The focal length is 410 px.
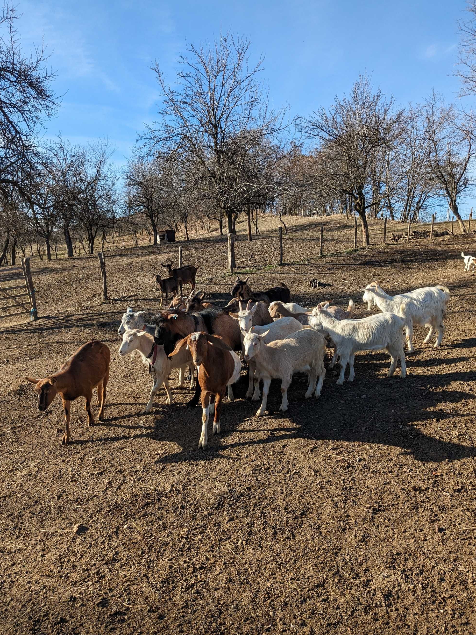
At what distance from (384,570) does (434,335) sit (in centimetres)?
653

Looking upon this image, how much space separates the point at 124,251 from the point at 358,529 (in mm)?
29680

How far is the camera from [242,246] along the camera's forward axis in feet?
85.0

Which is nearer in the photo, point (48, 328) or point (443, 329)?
point (443, 329)

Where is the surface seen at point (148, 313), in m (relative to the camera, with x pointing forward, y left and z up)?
(14.67, 3.23, 0.16)

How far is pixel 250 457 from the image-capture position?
17.4 feet

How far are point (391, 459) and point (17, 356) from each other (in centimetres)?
1006

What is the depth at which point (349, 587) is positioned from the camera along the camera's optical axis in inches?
132

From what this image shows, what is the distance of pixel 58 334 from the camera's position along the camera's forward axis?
13.0 metres

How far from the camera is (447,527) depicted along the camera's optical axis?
3855 mm

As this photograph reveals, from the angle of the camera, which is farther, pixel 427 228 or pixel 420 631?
pixel 427 228

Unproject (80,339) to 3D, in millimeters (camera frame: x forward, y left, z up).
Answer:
(12137, 4692, -661)

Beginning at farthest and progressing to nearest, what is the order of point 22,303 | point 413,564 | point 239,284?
point 22,303, point 239,284, point 413,564

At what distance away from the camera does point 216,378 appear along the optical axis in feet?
18.9

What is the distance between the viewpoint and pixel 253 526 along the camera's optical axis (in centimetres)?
415

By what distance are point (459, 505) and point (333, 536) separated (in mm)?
1360

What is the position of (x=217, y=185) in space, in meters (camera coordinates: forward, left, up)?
(18.05, 0.90, 5.83)

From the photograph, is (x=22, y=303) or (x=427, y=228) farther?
(x=427, y=228)

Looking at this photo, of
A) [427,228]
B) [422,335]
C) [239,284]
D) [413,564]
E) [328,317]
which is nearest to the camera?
[413,564]

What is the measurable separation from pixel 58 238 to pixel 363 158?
36370 millimetres

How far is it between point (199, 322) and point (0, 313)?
12.8 meters

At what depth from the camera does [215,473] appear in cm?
506

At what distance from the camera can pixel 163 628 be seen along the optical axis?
3152 millimetres
